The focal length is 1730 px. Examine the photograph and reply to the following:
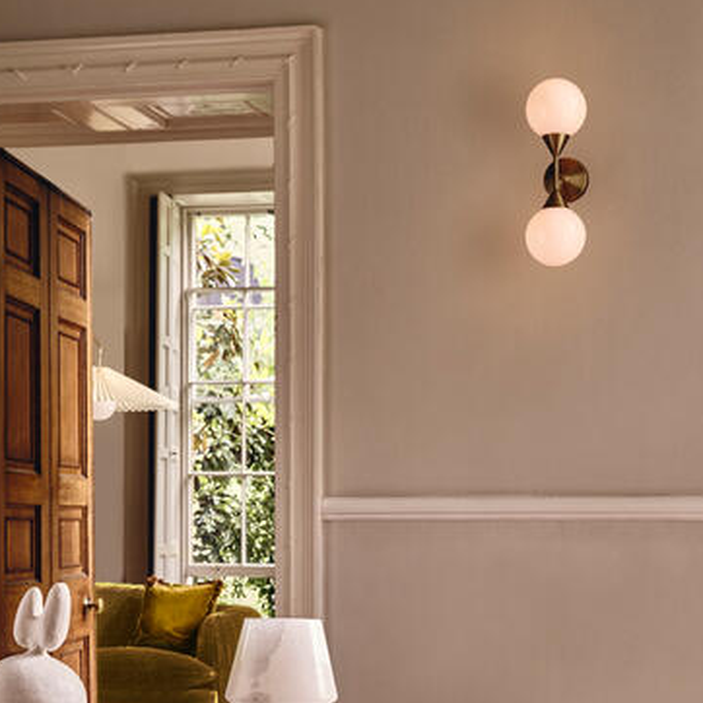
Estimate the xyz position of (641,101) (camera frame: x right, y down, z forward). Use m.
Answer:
(0.73, -0.63, 4.31)

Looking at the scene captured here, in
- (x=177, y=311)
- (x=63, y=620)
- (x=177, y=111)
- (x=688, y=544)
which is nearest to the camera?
(x=63, y=620)

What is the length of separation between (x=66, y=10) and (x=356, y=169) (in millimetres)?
968

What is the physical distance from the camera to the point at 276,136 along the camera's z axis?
182 inches

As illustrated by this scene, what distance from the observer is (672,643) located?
167 inches

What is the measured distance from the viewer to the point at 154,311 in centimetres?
938

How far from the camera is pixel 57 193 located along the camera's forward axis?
20.0 feet

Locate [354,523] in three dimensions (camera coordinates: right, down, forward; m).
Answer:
(0.01, 0.45, 4.53)

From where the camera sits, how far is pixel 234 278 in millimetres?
9470

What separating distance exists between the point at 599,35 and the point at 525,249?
0.58 m

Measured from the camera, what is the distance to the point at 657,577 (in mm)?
4259

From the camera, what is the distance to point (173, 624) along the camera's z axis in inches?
310

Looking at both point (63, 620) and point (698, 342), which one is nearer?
point (63, 620)

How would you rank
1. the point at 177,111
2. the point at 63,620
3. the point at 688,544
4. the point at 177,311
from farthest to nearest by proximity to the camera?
the point at 177,311 > the point at 177,111 > the point at 688,544 > the point at 63,620

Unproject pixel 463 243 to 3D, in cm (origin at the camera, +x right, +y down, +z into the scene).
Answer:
(29, -28, 446)

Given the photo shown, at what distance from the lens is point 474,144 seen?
14.6ft

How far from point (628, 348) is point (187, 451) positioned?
17.5 ft

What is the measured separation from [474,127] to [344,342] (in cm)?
66

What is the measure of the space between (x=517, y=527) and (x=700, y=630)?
1.71 ft

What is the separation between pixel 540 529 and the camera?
14.3 feet

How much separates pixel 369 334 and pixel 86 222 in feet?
7.34

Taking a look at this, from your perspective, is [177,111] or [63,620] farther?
[177,111]

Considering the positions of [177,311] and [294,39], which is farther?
[177,311]
